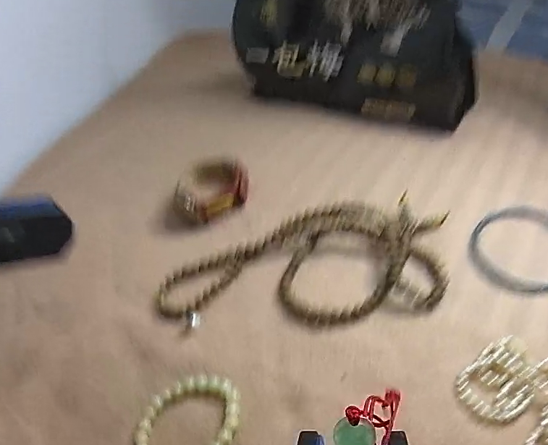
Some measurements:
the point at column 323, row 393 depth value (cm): 20.9
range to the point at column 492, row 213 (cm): 27.4
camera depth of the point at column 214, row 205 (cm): 32.6
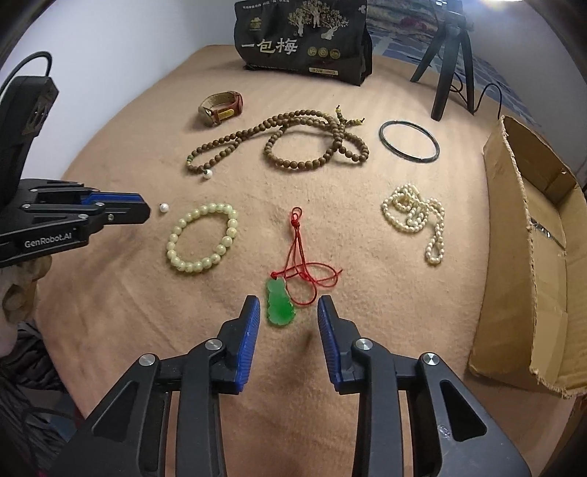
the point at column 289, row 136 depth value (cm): 21.1
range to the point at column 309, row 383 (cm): 11.6
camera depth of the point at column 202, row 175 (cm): 19.9
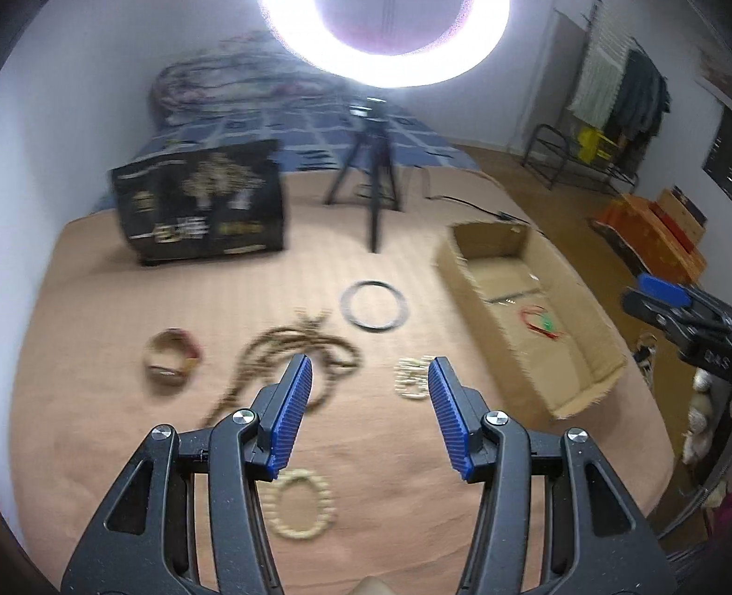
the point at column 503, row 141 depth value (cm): 174.4
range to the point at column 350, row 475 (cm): 21.0
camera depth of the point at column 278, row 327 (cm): 28.6
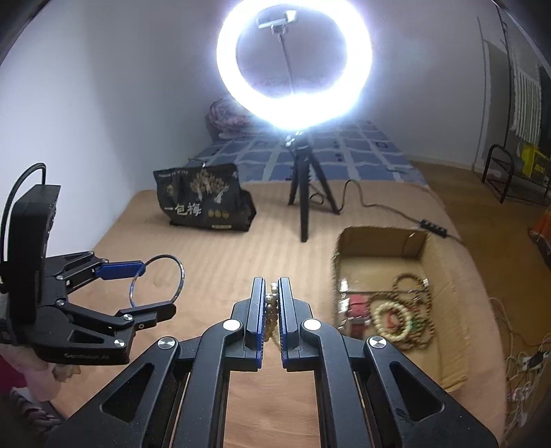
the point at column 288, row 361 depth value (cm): 6.3
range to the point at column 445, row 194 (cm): 101.8
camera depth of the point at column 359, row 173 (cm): 62.3
